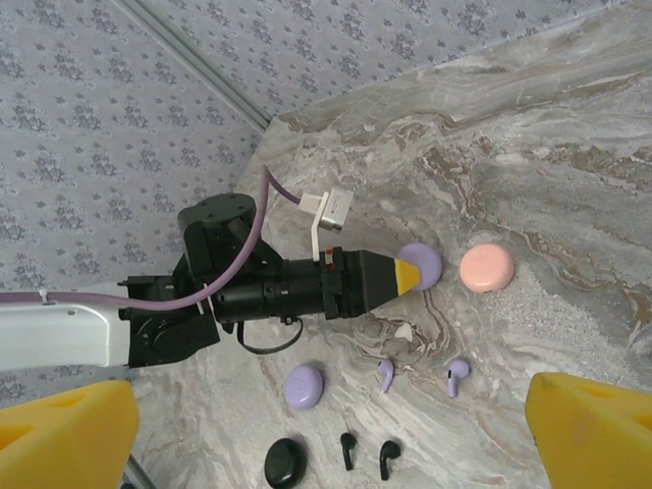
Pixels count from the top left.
Q1. So how far away from us is the black case in this picture (centimetres)? It may not be in the frame, in which case answer 'none'.
A1. 40.7

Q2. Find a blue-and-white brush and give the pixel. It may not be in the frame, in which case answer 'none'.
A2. none

Q3. Next, the distance between pixel (47, 210) and pixel (466, 312). Use centimetres.
A3. 70.0

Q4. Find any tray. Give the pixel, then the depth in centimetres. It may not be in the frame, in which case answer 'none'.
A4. none

Q5. How far apart, point to point, are pixel (421, 277) and the black earbuds located at (348, 449) (centimetres)? It may not be in the frame, in which case answer 'none'.
A5. 18.0

